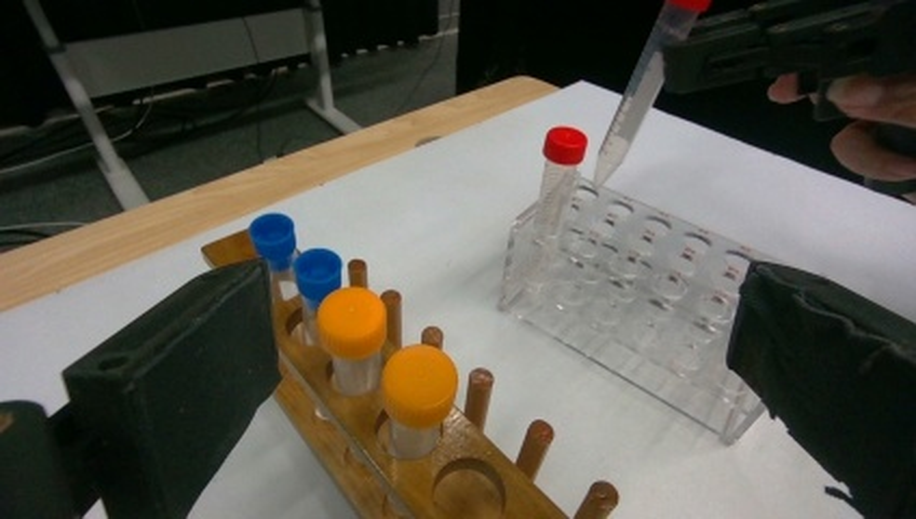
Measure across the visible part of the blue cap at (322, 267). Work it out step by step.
Physical size ≈ 1.7 cm
Edge pixels: (300, 288), (337, 255)
Size in the image = √((337 − 300)² + (288 − 255)²) = 50 px
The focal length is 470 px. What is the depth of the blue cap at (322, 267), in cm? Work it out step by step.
Depth = focal length × physical size ÷ size in the image = 470 × 1.7 ÷ 50 = 16.0 cm
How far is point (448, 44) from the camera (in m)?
2.601
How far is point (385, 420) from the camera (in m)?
0.164
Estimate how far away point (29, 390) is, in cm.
25.4
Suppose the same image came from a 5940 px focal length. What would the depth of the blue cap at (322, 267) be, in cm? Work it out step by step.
Depth = focal length × physical size ÷ size in the image = 5940 × 1.7 ÷ 50 = 202.0 cm
